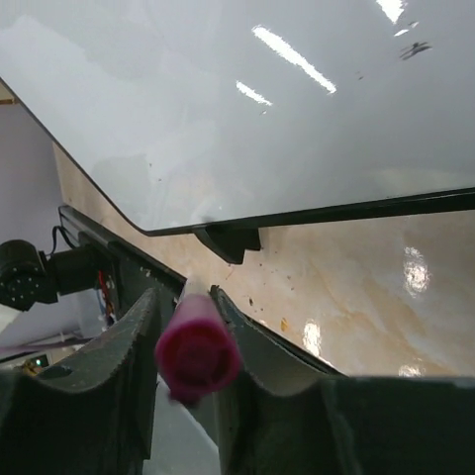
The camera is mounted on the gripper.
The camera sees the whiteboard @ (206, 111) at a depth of 128 mm.
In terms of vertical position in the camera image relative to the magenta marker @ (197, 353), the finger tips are further up.
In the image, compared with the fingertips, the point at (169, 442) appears lower.
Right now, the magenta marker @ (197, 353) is 77 mm from the gripper tips.
